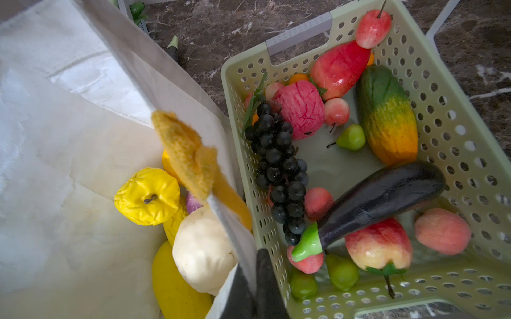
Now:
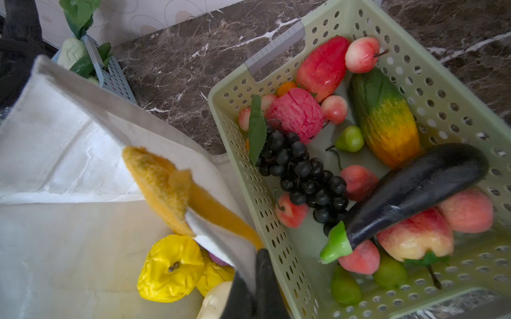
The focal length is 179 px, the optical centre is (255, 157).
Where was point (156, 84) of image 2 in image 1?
[187, 55]
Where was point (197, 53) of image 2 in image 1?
[238, 31]
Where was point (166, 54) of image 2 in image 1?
[201, 25]
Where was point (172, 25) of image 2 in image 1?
out of view
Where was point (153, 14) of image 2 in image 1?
out of view
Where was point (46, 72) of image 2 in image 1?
moved
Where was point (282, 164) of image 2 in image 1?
moved
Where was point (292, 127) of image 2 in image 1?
moved
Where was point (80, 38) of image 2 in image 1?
out of view
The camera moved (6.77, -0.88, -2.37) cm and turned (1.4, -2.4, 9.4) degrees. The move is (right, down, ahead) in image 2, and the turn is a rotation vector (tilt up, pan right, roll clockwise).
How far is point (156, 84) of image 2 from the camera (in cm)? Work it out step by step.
Match in image 1: (187, 55)
Lens distortion: small, but non-square pixels can throw off triangulation
Estimated depth: about 40.2 cm
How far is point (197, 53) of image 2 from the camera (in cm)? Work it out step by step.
Match in image 1: (238, 31)
Lens distortion: small, but non-square pixels can throw off triangulation
Estimated depth: about 37.9 cm
